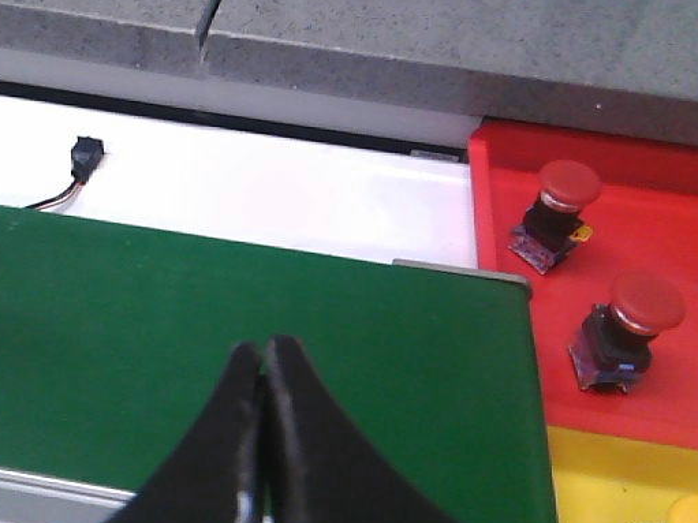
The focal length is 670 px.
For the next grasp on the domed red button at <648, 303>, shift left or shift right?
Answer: Should be right.
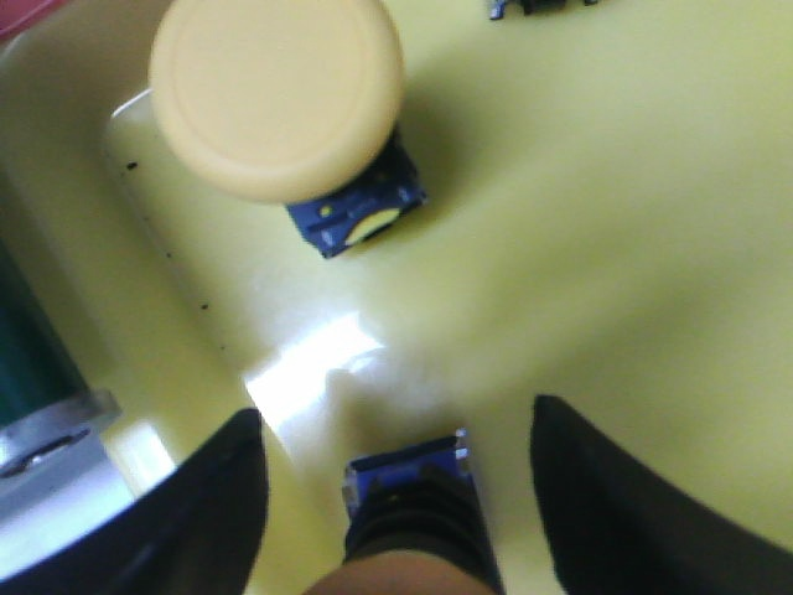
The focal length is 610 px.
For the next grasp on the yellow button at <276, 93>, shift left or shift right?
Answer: Should be left.
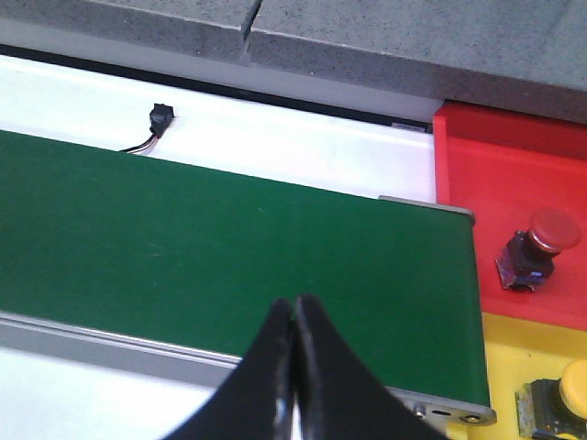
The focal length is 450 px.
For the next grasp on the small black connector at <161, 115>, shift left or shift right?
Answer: Should be left.
